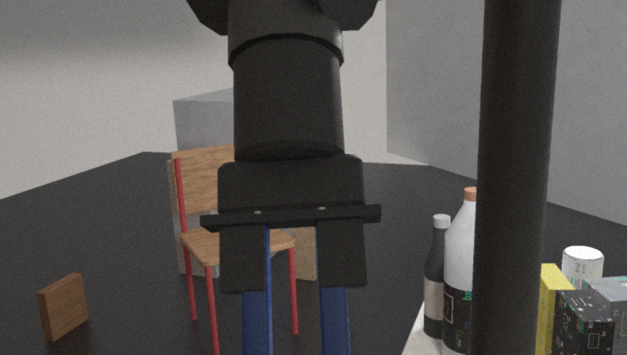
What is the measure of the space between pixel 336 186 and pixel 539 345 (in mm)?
738

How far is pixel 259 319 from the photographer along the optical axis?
10.97 inches

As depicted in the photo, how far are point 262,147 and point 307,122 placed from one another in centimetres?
2.6

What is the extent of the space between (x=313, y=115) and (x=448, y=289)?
69.0 cm

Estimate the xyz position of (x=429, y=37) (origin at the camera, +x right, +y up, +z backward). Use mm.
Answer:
(1101, 1333, -5227)

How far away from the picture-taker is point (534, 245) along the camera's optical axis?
1.784 ft

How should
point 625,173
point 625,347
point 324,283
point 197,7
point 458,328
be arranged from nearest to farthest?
1. point 324,283
2. point 197,7
3. point 625,347
4. point 458,328
5. point 625,173

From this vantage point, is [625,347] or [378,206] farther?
[625,347]

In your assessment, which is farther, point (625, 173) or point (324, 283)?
point (625, 173)

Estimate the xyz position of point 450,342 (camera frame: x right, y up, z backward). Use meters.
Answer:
(0.229, -0.276, -0.919)

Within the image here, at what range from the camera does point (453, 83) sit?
502.2 centimetres

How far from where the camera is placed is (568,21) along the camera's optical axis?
152.05 inches

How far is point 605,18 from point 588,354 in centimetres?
353.9

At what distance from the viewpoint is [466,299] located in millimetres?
879

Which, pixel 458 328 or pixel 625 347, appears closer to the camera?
pixel 625 347

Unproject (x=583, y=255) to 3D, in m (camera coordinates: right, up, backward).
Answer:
(0.538, -0.156, -1.096)

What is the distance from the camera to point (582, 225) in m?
3.747

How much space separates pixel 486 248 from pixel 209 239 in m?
2.067

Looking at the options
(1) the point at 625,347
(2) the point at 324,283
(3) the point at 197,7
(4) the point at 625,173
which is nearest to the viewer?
(2) the point at 324,283

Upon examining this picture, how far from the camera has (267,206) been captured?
0.289m

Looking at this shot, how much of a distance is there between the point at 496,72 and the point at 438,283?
0.567 m

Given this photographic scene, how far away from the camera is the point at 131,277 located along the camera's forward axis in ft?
10.606

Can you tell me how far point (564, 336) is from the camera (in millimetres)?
749
